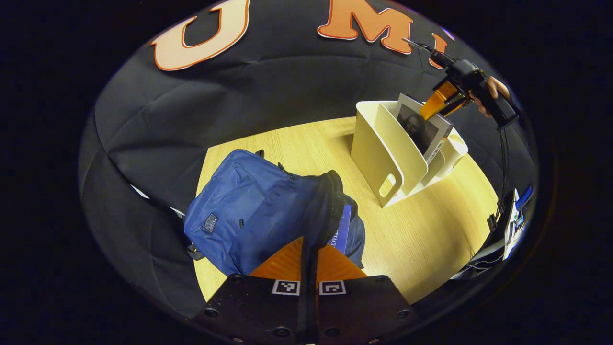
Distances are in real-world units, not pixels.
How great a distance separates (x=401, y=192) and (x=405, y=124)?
0.21 metres

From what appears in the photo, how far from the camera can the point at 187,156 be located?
1.638 ft

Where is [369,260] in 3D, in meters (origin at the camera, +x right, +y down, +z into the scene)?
(0.147, 0.215, 0.277)

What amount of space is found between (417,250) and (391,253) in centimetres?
8.2

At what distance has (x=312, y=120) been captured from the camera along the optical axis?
0.57 m

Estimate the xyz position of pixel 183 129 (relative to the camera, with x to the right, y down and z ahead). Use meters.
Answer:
(-0.429, -0.191, 0.388)

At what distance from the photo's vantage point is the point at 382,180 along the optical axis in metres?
0.32

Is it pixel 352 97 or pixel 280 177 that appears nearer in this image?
pixel 280 177

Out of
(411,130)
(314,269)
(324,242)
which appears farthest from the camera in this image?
(411,130)

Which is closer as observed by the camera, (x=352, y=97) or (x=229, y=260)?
(x=229, y=260)

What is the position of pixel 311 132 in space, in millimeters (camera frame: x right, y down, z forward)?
(25, -197, 569)

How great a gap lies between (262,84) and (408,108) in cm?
41.1

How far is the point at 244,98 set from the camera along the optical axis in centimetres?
39.2

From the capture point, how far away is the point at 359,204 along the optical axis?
0.37 m

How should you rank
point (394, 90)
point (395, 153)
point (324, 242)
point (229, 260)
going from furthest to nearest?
point (394, 90)
point (395, 153)
point (229, 260)
point (324, 242)

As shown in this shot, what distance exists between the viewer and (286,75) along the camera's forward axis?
35.1cm

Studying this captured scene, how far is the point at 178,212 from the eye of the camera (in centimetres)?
58.0

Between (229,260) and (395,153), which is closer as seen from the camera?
(229,260)

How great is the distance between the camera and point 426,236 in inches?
11.17

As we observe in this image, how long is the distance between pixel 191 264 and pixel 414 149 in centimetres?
90.4

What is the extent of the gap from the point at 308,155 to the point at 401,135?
0.30 meters

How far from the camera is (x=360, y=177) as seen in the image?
0.43m

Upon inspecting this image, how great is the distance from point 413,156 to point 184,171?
833 mm
